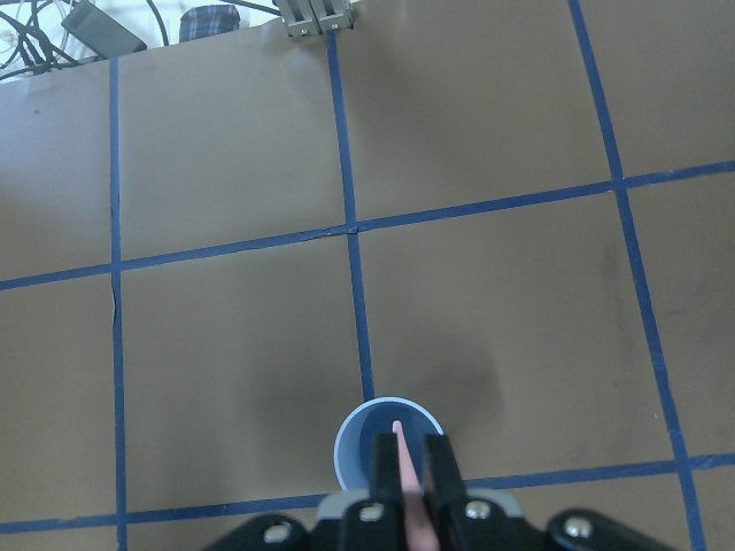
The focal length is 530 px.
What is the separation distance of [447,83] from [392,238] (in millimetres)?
161

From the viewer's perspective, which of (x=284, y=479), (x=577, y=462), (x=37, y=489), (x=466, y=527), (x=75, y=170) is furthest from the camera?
(x=75, y=170)

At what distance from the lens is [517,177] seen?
48.3 cm

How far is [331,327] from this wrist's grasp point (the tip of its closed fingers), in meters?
0.33

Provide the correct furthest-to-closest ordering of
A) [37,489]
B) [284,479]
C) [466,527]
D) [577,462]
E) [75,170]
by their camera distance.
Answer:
[75,170] → [37,489] → [284,479] → [577,462] → [466,527]

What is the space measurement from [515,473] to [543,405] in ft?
0.20

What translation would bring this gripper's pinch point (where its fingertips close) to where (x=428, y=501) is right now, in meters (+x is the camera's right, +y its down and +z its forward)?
(0.004, 0.002, -0.020)

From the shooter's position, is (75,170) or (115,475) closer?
(115,475)

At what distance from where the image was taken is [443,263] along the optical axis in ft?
1.57

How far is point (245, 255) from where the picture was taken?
20.16 inches

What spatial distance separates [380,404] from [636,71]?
0.38m

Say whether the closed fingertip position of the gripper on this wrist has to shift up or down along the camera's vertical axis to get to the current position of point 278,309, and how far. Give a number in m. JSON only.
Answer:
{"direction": "up", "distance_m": 0.026}

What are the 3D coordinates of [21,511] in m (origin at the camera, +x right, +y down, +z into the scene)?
(-0.330, 0.223, 0.501)

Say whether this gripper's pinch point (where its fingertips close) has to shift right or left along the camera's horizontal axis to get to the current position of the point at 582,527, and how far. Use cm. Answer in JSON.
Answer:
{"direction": "right", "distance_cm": 3.0}

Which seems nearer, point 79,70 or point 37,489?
point 37,489

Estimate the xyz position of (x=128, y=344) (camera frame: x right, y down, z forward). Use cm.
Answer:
(-23.3, 6.7, 51.4)

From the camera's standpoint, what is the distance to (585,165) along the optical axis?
474 millimetres

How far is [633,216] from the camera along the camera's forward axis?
459 millimetres

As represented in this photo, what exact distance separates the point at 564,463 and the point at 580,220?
0.20 m

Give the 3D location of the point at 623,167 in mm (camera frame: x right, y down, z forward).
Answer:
(222, -96, 469)

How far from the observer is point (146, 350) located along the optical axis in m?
0.51

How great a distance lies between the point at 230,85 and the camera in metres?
0.55

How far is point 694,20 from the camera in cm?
48.4

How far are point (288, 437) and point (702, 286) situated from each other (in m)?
0.37

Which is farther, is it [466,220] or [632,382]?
[466,220]

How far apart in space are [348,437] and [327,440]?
0.10m

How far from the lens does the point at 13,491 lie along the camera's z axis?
50.6 centimetres
